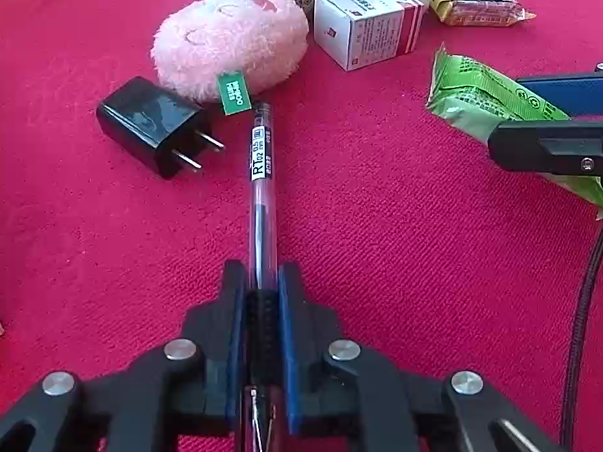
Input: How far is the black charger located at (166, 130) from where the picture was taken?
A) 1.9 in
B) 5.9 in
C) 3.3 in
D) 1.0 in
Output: B
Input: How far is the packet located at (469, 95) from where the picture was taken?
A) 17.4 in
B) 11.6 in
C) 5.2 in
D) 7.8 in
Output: C
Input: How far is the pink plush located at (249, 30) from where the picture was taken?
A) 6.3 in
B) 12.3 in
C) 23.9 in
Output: A
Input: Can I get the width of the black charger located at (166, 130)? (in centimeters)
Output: 3.0 cm
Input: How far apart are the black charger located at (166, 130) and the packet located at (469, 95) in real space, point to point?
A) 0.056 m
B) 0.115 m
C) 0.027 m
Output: B
